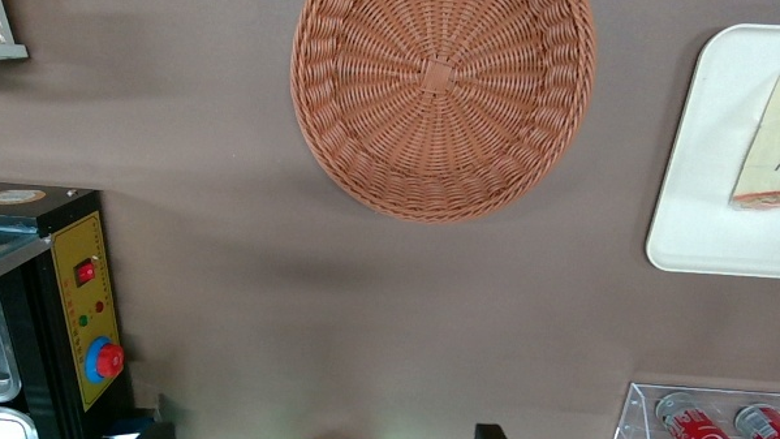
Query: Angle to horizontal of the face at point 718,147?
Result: 1 degree
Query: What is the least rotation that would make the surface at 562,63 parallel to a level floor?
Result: 61 degrees
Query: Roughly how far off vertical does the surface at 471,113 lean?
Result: 89 degrees
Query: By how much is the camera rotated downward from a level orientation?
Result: 73 degrees
